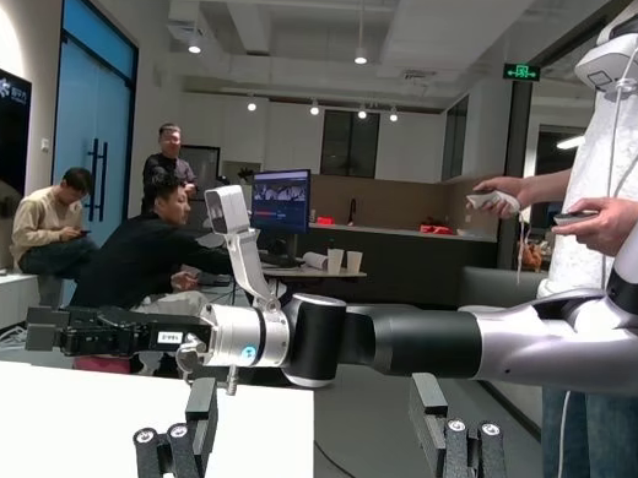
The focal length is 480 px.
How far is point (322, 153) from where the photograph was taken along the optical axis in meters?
6.096

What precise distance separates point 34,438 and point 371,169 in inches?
226.79

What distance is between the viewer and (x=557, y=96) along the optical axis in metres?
4.659

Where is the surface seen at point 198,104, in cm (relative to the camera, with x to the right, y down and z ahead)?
(-149.8, -166.2, 592.2)

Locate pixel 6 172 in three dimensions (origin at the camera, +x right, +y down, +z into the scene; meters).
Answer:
(-1.879, -0.404, 2.798)

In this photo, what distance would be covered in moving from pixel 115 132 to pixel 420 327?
4.358 metres

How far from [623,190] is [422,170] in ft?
18.169

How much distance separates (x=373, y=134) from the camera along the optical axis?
6149 millimetres

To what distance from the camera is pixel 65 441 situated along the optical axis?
24.79 inches

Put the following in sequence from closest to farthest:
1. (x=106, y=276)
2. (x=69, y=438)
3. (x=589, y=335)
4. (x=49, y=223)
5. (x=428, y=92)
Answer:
1. (x=589, y=335)
2. (x=69, y=438)
3. (x=106, y=276)
4. (x=49, y=223)
5. (x=428, y=92)

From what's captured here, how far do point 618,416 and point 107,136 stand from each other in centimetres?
419.4

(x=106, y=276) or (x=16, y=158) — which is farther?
(x=16, y=158)

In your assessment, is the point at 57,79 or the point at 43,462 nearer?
the point at 43,462

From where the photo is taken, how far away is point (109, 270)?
5.759ft

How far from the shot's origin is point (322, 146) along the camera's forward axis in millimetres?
6089

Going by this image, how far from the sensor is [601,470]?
86.3cm

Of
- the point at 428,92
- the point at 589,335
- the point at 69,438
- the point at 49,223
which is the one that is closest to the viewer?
the point at 589,335

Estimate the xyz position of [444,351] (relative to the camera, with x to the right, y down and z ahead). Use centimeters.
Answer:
(12.0, 10.7, 46.6)

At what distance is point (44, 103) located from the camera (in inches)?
125.68

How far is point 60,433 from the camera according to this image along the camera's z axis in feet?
2.131

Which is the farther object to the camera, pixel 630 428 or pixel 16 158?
pixel 16 158

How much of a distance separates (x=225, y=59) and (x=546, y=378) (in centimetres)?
611.7

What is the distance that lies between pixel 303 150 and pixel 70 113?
306.0cm
